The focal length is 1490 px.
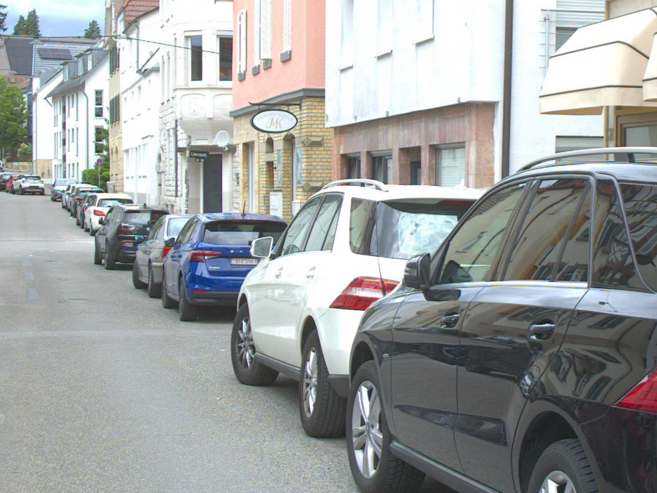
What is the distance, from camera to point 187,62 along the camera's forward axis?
60.6 metres

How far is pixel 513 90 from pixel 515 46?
0.58 m

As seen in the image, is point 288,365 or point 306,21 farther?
point 306,21

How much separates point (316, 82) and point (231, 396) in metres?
19.7

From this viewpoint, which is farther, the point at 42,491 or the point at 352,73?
the point at 352,73

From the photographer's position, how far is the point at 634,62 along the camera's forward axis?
41.6ft

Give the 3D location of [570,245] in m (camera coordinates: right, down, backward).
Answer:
(0.93, -0.01, -5.69)

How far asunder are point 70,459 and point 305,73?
23.8 metres

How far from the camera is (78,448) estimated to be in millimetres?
9615

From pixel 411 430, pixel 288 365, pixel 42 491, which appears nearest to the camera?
pixel 411 430

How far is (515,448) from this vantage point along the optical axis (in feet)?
18.7

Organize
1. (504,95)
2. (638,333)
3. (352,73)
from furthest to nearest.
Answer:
(352,73), (504,95), (638,333)

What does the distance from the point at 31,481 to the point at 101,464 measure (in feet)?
2.24

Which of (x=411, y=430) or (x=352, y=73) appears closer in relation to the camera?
(x=411, y=430)

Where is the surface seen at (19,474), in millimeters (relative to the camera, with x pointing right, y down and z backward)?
(-1796, 1320, -8687)

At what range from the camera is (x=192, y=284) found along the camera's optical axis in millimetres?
20091

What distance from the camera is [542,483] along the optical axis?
5.41m

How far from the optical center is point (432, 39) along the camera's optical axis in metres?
21.9

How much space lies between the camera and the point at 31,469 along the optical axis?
8.82 meters

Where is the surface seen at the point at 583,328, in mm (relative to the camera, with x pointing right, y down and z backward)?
(871, 278, -5092)

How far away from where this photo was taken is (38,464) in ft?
29.5

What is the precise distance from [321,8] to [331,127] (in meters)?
2.47

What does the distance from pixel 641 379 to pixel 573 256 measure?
3.50 ft
